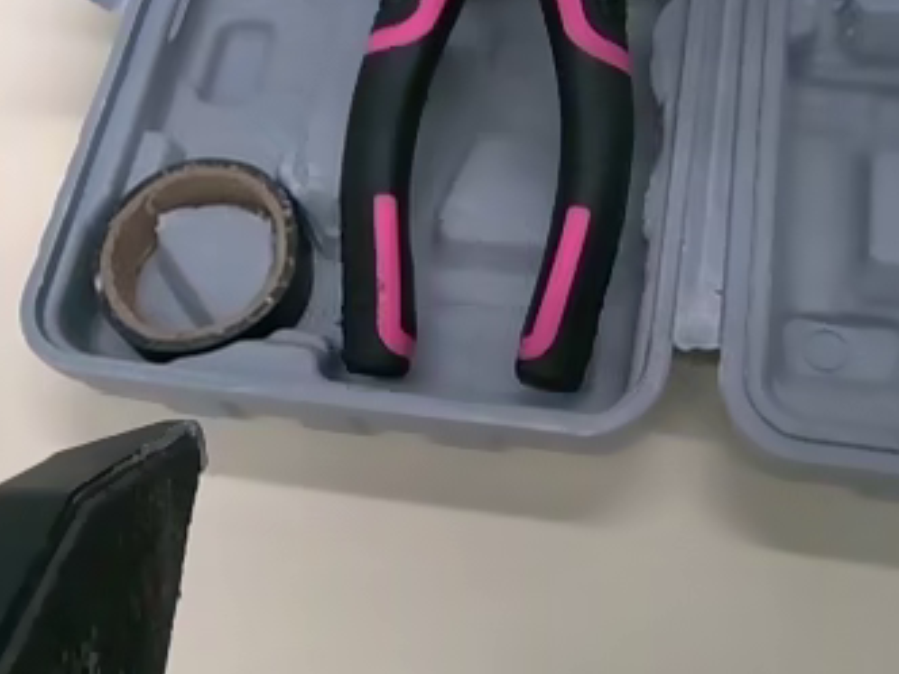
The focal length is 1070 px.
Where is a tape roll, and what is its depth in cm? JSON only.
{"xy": [201, 185], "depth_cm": 21.1}
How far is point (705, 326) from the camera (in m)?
0.18
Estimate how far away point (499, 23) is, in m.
0.23
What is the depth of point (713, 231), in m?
0.19
